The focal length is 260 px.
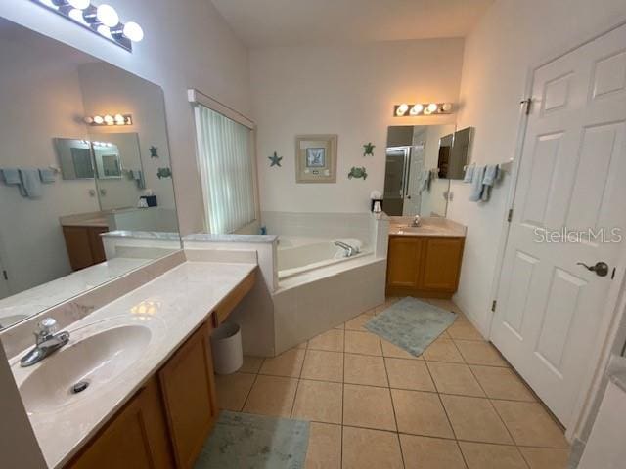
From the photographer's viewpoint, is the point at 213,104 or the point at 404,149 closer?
the point at 213,104

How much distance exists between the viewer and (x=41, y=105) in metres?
0.96

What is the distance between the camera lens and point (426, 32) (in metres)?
2.64

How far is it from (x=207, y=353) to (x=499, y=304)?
85.2 inches

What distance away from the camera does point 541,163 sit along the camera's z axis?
5.34 ft

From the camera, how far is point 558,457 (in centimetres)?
131

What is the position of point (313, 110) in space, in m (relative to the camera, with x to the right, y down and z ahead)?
(0.01, -1.50, 3.09)

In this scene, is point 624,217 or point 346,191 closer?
point 624,217

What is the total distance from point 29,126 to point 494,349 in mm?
3085

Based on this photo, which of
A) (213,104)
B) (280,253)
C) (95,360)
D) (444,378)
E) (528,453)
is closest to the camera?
(95,360)

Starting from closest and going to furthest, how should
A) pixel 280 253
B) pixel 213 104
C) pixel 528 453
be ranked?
pixel 528 453 < pixel 213 104 < pixel 280 253

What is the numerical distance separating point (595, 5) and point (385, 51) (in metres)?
1.91

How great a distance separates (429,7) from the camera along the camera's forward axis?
2.23 metres

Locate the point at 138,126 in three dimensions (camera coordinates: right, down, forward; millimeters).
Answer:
(-1007, -623, 1472)

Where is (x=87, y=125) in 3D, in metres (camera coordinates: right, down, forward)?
(-0.99, -0.48, 1.12)

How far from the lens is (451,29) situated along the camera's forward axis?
2.60 metres

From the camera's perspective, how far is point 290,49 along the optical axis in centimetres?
294

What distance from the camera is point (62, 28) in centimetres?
105

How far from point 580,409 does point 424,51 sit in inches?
130

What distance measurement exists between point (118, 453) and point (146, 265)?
0.94 meters

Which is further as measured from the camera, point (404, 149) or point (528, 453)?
point (404, 149)

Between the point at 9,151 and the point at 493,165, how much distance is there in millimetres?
2803

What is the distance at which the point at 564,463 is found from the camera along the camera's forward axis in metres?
1.29
